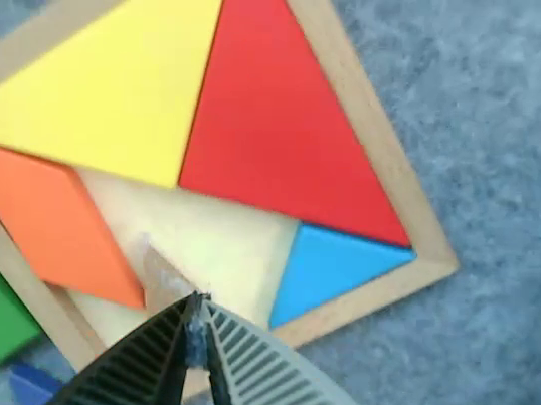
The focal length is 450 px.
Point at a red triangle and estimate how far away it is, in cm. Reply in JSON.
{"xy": [274, 146], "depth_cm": 12.3}
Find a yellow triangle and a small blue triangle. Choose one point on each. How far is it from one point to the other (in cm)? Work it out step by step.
Yellow triangle: pixel (106, 103), depth ≈ 12.3 cm
Small blue triangle: pixel (329, 263), depth ≈ 13.1 cm
Offset in the image plane ≈ 7.6 cm
Depth offset = 13.1 - 12.3 = 0.8 cm
Straight-line distance = sqrt(offset in the image plane^2 + depth offset^2) = sqrt(7.6^2 + 0.8^2) = 7.6 cm
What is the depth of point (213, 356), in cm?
10.7
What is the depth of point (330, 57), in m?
0.118
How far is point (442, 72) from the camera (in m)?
0.125
